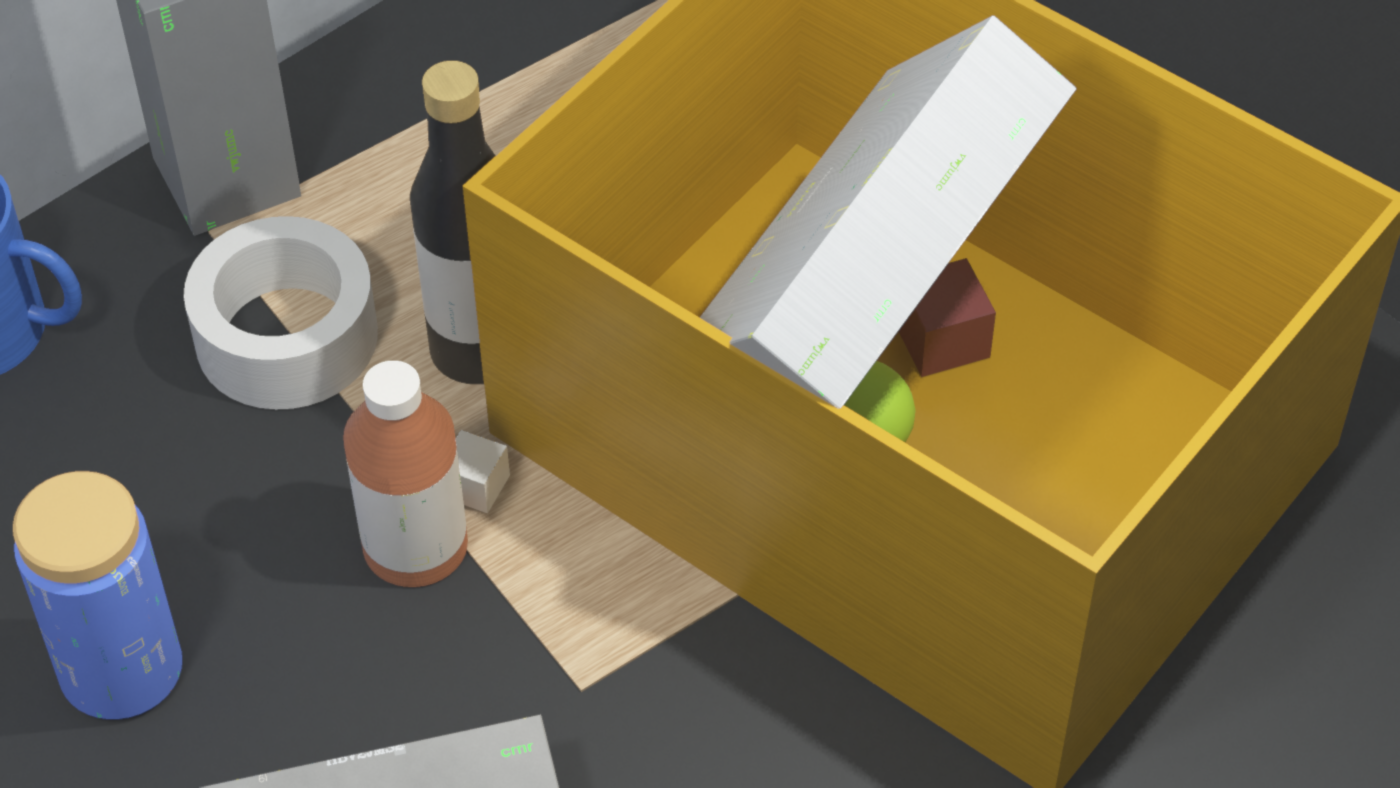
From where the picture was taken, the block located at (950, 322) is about 1.67 m away.
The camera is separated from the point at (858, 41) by 1.70 m.
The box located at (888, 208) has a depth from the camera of 1.43 m.
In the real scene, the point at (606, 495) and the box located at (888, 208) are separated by 0.30 m, point to point.
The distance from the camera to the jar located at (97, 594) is 1.46 m.
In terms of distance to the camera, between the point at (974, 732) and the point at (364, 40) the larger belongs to the point at (364, 40).
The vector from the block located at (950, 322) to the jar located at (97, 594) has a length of 0.52 m.
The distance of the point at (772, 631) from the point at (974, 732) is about 0.13 m.
